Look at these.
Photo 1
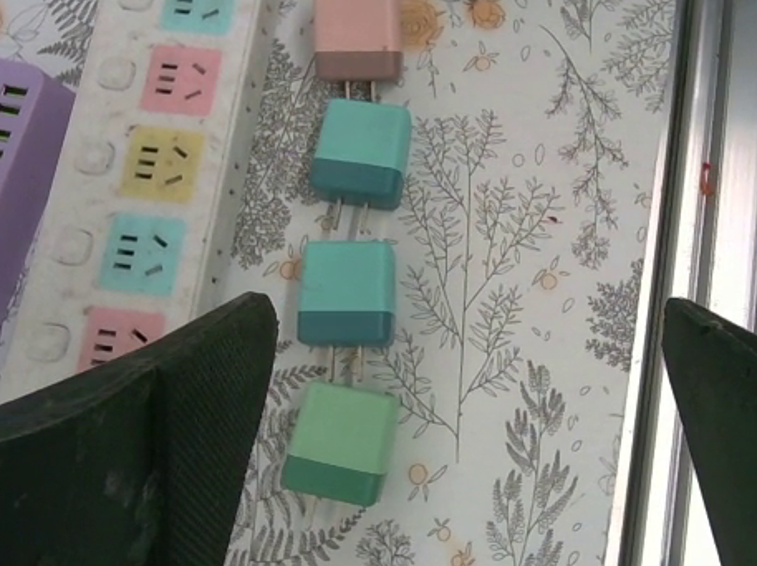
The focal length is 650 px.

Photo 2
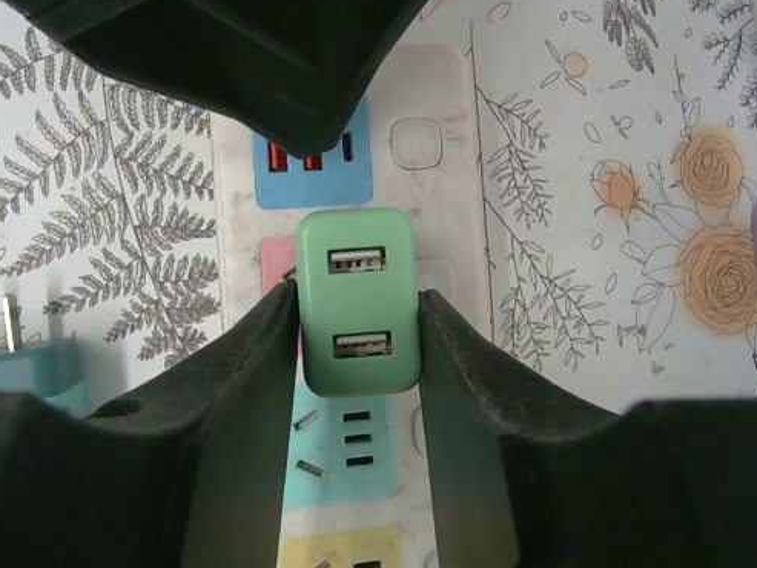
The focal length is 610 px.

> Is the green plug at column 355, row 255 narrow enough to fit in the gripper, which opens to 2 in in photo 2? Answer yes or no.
yes
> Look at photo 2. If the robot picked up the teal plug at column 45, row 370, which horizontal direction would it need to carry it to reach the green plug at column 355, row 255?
right
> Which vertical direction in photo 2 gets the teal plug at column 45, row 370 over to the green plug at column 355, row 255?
up
